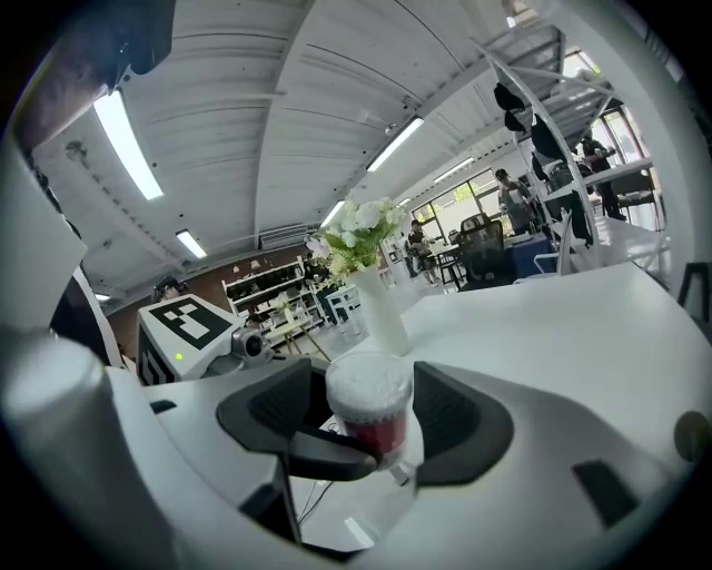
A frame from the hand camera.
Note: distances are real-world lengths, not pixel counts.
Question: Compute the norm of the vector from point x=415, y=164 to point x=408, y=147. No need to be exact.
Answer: My estimate is 80 cm.

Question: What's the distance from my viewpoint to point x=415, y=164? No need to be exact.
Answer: Close to 338 cm.

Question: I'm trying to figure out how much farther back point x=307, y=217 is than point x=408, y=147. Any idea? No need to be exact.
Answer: 156 cm more distance.

